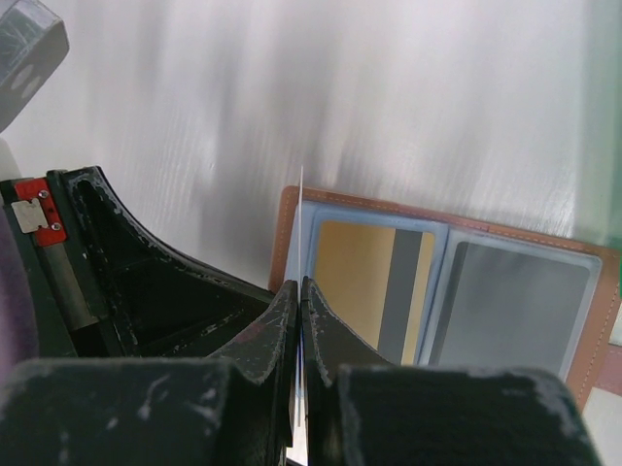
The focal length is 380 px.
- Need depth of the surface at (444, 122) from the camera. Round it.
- Roughly 18cm.
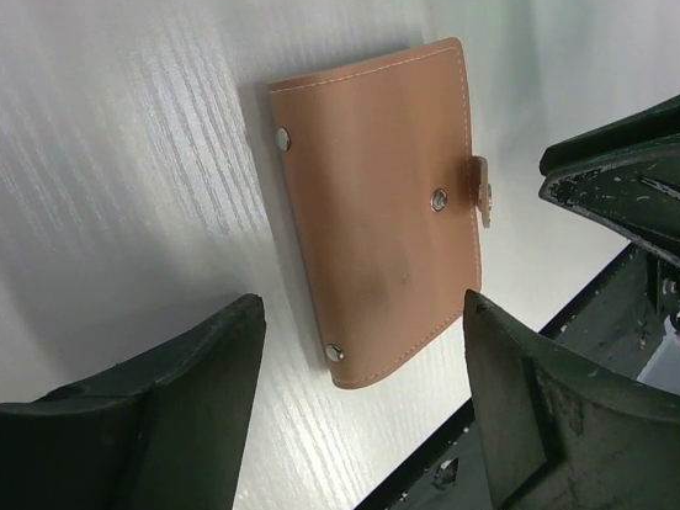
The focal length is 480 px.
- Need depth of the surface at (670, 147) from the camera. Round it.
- Roughly 16cm.
